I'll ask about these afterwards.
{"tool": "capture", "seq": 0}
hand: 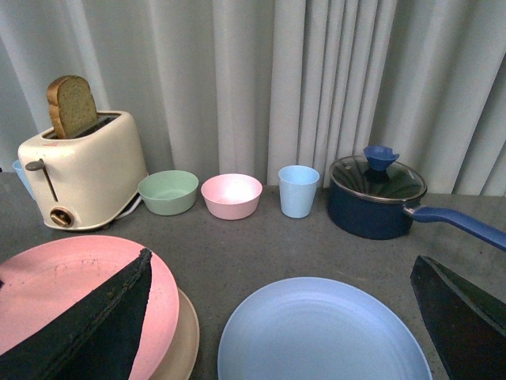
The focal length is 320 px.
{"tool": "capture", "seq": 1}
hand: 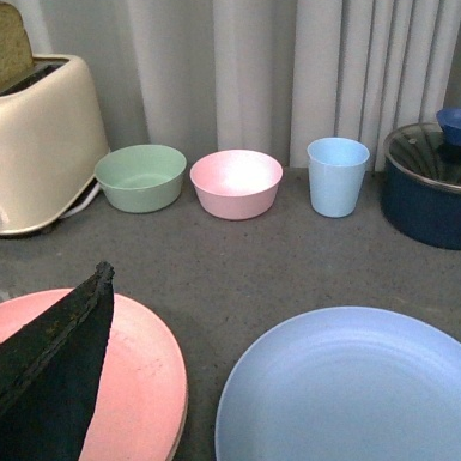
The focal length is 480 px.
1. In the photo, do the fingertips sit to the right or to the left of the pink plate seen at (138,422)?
right
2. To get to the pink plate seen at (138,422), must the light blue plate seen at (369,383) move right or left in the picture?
left
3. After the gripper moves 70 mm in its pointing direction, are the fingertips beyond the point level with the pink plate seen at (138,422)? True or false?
False.
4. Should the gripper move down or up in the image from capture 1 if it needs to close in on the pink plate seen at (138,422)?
down
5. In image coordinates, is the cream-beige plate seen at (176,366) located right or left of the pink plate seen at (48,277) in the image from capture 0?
right
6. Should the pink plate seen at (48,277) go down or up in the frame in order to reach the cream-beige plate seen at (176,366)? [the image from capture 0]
down
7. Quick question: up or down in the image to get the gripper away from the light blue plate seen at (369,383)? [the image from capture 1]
up
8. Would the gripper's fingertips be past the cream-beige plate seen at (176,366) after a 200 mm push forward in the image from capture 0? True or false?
True.
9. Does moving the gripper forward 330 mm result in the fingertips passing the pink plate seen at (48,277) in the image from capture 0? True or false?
True.
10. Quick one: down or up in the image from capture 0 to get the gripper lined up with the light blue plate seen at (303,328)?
down
